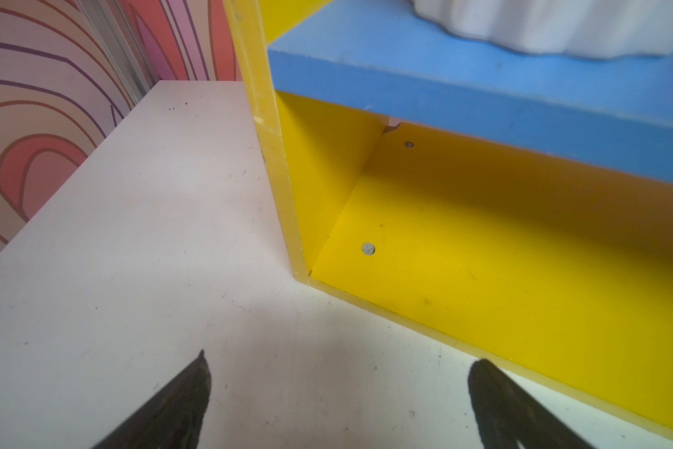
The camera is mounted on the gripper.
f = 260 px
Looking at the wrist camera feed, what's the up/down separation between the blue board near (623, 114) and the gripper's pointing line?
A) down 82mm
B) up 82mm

B) up 82mm

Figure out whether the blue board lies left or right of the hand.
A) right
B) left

A) right

